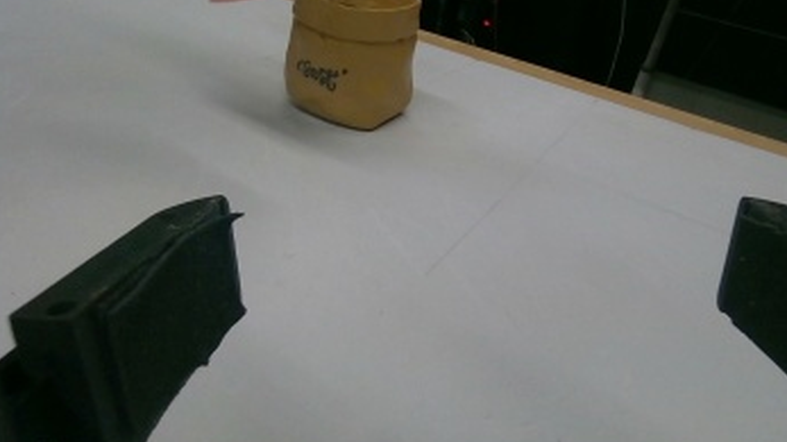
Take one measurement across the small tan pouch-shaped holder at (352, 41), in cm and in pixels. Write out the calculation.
Real span: about 7.6 cm
Opposite edges: (289, 46), (411, 59)
Apparent span = sqrt((411 - 289)^2 + (59 - 46)^2) = 123 px
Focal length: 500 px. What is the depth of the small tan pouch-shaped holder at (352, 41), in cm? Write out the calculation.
Distance = focal length * real span / apparent span = 500 * 7.6 / 123 = 30.9 cm
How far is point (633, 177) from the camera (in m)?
0.310
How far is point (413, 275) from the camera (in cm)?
21.1
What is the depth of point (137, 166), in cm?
25.2
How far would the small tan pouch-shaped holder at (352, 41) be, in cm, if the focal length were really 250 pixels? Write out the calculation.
Distance = focal length * real span / apparent span = 250 * 7.6 / 123 = 15.4 cm
